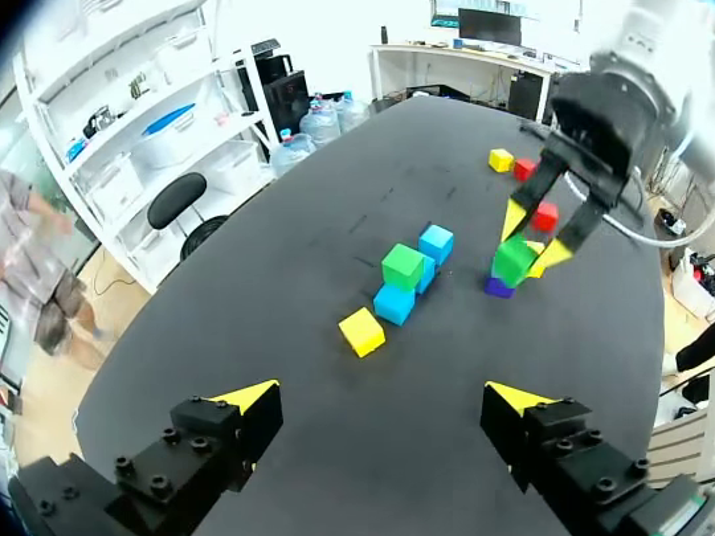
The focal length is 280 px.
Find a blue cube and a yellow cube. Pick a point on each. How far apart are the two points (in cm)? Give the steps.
Blue cube: pixel (392, 303), depth ≈ 26.2 cm
Yellow cube: pixel (363, 334), depth ≈ 24.7 cm
Gap in the image plane ≈ 3.8 cm
Depth gap = 26.2 - 24.7 = 1.5 cm
Total distance = √(gap in the image plane² + depth gap²) = √(3.8² + 1.5²) = 4.1 cm
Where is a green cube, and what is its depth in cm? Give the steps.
Pixel: (401, 264)
Edges: (394, 286), (411, 249)
Apparent size = √((411 - 394)² + (286 - 249)²) = 41 px
Actual size ≈ 3.8 cm
Depth = focal length · actual size / apparent size = 280 · 3.8 / 41 = 26.0 cm
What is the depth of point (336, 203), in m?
0.41
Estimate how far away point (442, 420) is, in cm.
22.2
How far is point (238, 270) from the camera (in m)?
0.34
